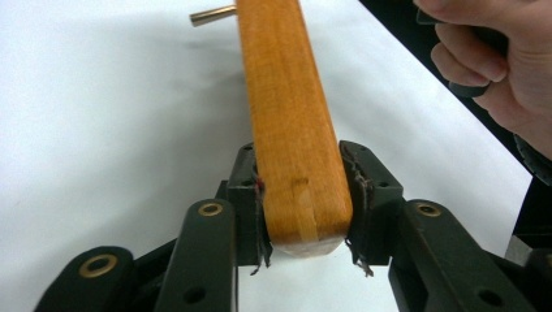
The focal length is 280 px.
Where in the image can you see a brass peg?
(214, 14)

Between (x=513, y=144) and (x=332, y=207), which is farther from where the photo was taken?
(x=513, y=144)

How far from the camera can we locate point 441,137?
30.8 centimetres

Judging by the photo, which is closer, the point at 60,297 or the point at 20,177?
the point at 60,297

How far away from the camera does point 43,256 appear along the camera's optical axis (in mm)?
127

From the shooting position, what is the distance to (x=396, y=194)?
77 millimetres

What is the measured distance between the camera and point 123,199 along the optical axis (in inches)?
5.97

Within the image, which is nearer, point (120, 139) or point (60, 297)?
point (60, 297)

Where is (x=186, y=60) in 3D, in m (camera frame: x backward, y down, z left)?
(-0.218, -0.074, 0.069)

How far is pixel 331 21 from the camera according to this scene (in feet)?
1.104

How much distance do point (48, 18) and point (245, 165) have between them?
196 mm

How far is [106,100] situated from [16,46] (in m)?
0.060

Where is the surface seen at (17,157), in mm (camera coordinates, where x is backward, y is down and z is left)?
(-141, 1, 131)

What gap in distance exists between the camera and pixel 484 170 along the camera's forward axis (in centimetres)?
30.9

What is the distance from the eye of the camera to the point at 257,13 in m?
0.108

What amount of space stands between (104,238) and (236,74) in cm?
15.1

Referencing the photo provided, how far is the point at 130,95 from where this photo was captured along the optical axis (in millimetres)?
184
